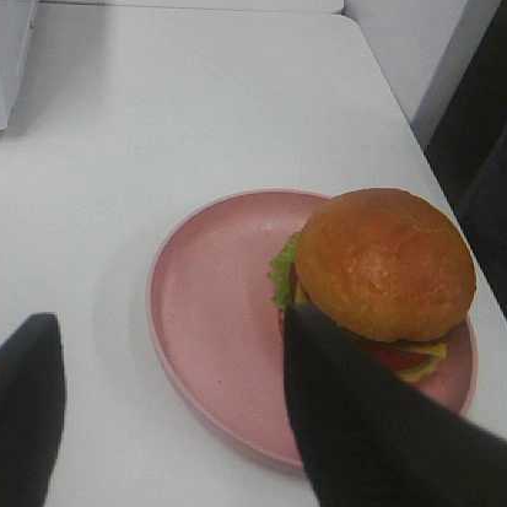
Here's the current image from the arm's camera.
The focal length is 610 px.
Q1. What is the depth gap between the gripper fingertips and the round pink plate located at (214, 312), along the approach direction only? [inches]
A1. The round pink plate located at (214, 312): 10.2 inches.

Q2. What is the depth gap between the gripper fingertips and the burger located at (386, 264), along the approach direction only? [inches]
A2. The burger located at (386, 264): 7.8 inches.

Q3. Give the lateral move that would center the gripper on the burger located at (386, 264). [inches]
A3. Around 4.9 inches to the right.

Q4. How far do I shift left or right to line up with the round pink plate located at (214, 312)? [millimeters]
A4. Probably 39 millimeters to the right.

